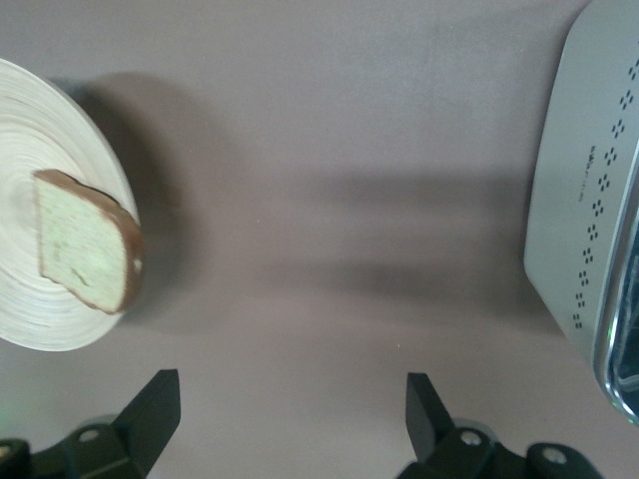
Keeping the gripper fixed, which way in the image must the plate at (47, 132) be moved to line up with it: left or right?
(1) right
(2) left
(1)
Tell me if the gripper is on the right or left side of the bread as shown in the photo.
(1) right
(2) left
(1)
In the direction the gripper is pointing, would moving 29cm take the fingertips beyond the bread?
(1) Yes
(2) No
(1)
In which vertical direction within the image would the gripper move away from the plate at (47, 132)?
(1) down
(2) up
(1)
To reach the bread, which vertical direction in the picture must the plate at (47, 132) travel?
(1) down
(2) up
(1)
